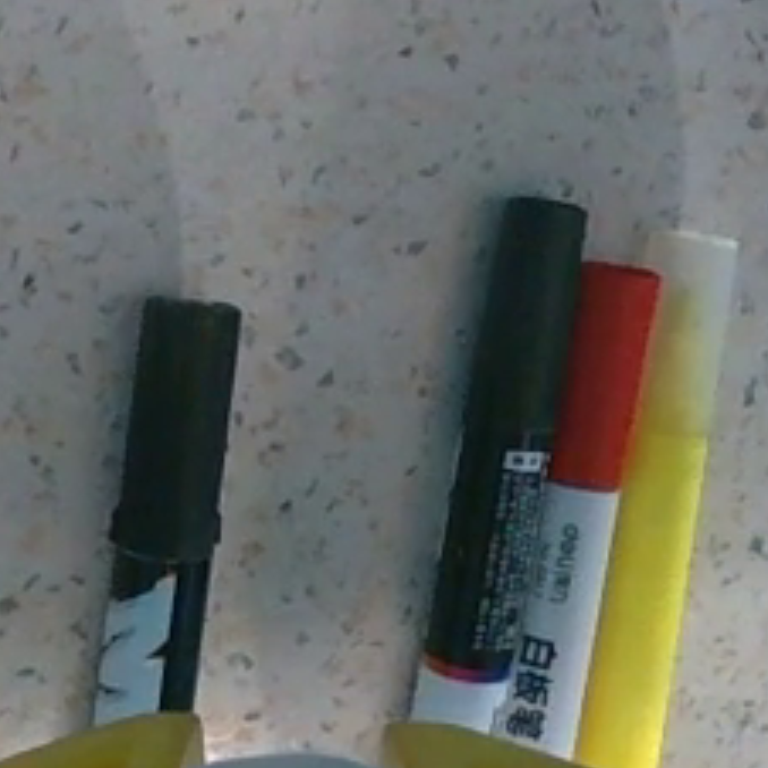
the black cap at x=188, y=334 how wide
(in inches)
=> 0.6 in
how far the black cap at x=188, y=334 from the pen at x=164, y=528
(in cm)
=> 2.9 cm
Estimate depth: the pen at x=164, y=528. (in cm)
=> 19.7 cm
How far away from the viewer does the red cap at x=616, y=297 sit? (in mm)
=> 222 mm
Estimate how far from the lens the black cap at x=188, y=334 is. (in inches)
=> 7.7 in
